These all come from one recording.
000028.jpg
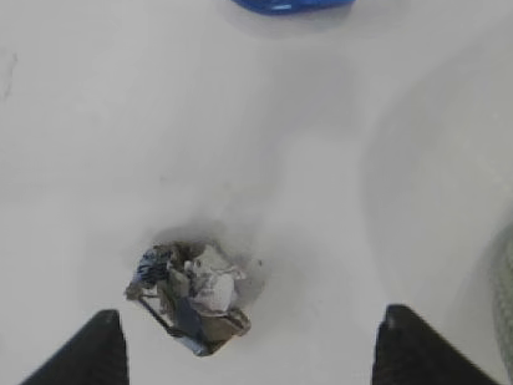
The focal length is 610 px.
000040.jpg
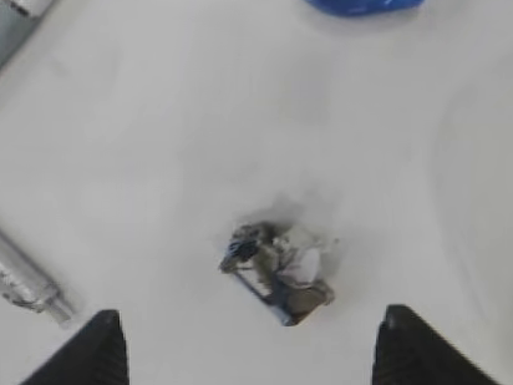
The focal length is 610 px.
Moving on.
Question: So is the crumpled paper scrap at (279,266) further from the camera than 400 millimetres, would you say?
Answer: no

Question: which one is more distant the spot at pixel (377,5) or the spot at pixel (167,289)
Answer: spot at pixel (167,289)

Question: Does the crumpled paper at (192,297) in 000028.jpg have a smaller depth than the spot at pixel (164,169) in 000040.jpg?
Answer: yes

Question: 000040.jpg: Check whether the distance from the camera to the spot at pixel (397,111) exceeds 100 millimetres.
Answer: yes

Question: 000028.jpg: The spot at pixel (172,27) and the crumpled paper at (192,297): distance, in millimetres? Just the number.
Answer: 80

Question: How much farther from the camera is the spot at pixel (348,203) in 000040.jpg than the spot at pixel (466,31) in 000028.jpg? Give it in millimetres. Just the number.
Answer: 32

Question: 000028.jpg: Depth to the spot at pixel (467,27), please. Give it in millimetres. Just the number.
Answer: 182

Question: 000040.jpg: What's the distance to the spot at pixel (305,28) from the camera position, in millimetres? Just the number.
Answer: 201

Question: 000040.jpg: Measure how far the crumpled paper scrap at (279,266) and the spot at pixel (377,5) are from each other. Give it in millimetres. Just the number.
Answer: 87

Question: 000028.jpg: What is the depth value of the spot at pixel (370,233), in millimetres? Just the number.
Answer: 196

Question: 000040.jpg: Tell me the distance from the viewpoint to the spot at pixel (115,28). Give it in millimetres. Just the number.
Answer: 202

